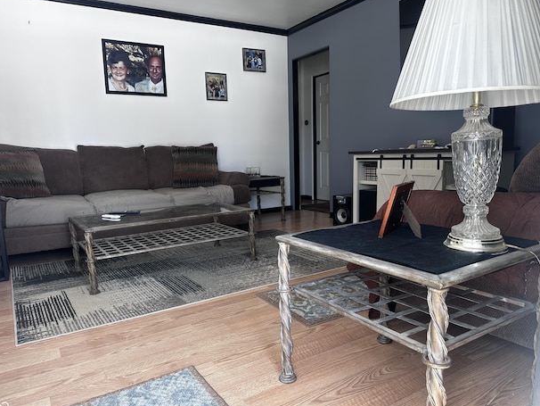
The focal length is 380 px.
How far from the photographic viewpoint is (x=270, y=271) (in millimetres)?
2649

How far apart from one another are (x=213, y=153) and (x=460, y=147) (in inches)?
138

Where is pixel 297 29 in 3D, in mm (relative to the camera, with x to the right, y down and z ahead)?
(361, -2309, 4994)

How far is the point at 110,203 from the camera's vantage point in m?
3.24

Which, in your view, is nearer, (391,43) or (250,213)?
(250,213)

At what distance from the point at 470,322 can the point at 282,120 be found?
4099 millimetres

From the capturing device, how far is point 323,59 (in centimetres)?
585

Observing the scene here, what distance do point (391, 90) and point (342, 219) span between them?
1.43m

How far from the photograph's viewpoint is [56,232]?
3003 mm

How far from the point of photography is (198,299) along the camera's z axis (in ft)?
7.14

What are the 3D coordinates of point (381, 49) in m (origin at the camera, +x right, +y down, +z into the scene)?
(1.16, -1.59, 3.89)

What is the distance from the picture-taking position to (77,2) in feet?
12.6

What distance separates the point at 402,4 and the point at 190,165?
2.65 metres

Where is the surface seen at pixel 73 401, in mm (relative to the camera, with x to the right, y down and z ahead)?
(-678, 683, 1291)

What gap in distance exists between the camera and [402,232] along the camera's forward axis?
127cm

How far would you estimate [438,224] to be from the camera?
1.58m

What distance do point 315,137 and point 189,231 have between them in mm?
3746

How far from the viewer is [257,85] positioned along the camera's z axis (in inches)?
199

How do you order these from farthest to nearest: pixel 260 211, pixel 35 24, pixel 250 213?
pixel 260 211 → pixel 35 24 → pixel 250 213

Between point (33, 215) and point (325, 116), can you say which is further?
point (325, 116)

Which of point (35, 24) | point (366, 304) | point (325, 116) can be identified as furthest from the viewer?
point (325, 116)

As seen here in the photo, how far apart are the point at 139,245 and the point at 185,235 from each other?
0.40m

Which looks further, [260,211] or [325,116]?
[325,116]
